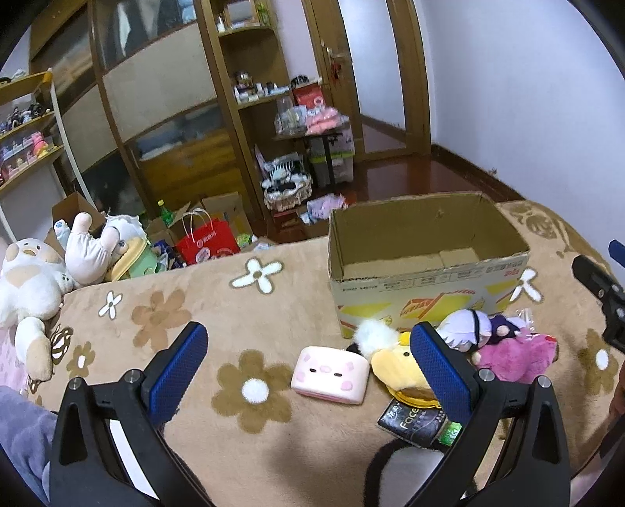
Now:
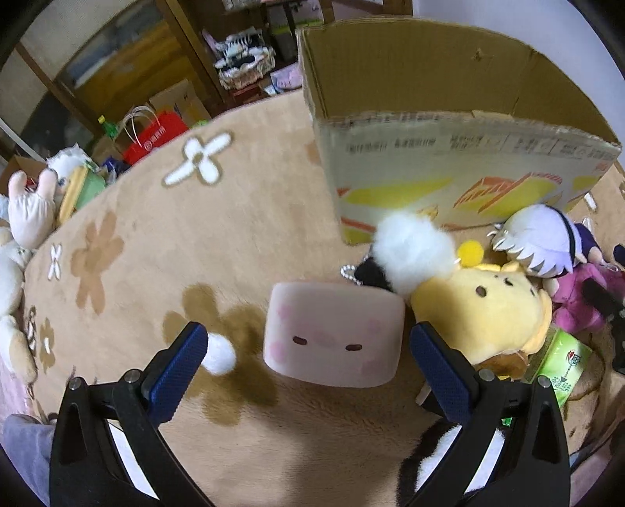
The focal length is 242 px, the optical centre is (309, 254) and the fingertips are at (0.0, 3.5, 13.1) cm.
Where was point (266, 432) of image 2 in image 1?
[279, 438]
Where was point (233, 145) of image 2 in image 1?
[282, 271]
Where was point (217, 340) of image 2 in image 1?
[258, 383]
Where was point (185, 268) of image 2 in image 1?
[243, 339]
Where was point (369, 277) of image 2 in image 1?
[351, 349]
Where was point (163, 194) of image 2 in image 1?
[230, 291]
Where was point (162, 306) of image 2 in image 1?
[220, 359]
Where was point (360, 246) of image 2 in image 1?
[350, 338]
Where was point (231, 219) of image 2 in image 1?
[277, 316]
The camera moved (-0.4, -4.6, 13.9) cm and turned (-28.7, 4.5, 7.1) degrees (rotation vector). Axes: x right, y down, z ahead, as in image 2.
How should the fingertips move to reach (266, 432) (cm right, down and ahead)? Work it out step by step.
Match in image 1: (279, 438)
Lens distortion: too large to triangulate
Depth ≈ 13.8 cm
Right of the camera ≈ -3.1 cm
Down from the camera ≈ 12.9 cm
From the fingertips = (right, down, depth) - fingertips = (-3.1, 12.9, 13.8) - (0.0, 3.5, 13.1) = (-3.1, 9.4, 0.7) cm
Would closing now pinch that exact spot? no
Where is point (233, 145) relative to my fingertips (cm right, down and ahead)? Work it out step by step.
Match in image 1: (282, 271)
Lens distortion: too large to triangulate
Depth ≈ 23.2 cm
Right of the camera ≈ -8.2 cm
Down from the camera ≈ -11.7 cm
From the fingertips = (right, down, depth) - fingertips = (-8.2, -11.7, 23.2) - (0.0, 3.5, 13.1) = (-8.2, -15.2, 10.1) cm
Would closing now pinch that exact spot? no
